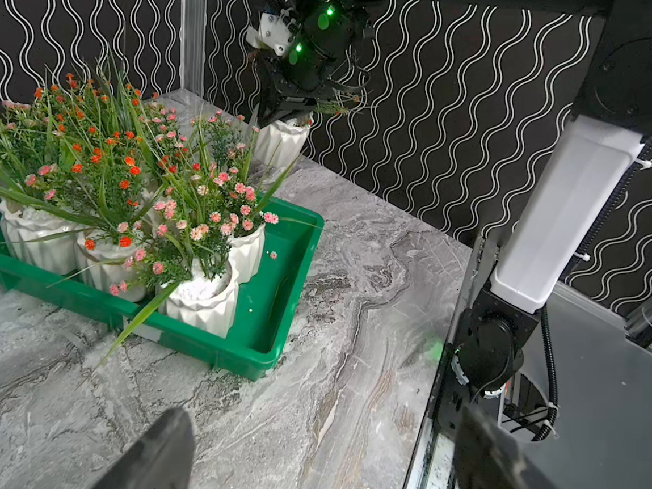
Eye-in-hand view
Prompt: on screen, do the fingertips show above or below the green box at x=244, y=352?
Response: Below.

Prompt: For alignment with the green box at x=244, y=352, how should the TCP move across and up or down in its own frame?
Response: Left by 0.082 m, down by 0.202 m.

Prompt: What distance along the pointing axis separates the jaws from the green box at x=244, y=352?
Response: Approximately 0.226 m.

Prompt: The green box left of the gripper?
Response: Yes

